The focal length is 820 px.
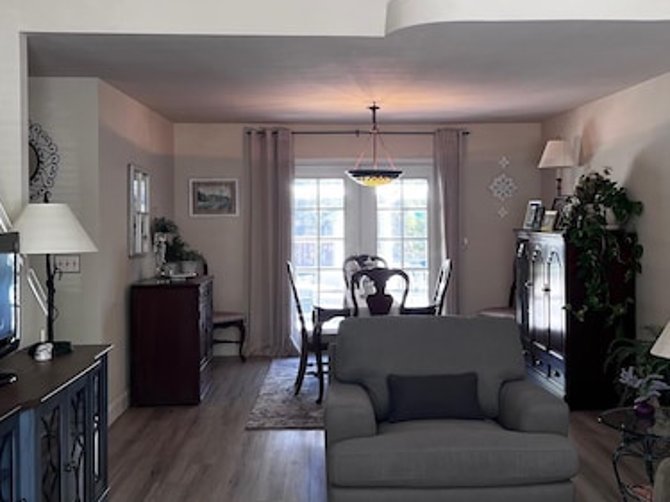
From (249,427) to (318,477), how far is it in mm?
1230

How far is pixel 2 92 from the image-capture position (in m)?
4.20

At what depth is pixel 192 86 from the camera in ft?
19.5

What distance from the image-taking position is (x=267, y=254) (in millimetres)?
8629

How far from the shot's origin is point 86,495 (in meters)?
3.69

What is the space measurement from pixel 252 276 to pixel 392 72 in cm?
388

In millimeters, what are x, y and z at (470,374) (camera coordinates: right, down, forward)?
(710, 641, 4297)

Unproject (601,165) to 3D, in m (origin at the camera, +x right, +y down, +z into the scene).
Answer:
(2.19, -0.70, 6.64)

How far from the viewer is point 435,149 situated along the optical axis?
8660mm

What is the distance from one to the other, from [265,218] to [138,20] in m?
4.59

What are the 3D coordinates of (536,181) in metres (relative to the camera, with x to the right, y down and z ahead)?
(2.17, -0.75, 8.74)

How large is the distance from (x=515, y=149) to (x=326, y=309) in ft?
10.7

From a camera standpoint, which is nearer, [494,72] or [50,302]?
[50,302]

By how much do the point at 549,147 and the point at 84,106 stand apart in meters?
4.04

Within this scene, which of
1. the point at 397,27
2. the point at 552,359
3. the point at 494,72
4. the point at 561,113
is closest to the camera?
the point at 397,27

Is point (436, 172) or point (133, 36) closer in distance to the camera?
point (133, 36)

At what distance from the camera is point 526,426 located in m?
3.87

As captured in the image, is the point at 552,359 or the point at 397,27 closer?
the point at 397,27

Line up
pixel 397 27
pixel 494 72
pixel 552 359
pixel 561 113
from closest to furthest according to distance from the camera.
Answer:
pixel 397 27 → pixel 494 72 → pixel 552 359 → pixel 561 113

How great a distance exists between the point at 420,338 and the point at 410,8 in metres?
1.73

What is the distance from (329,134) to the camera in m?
8.73

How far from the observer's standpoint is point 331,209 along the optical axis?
29.2 ft

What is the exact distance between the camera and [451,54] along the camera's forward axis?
4.66m
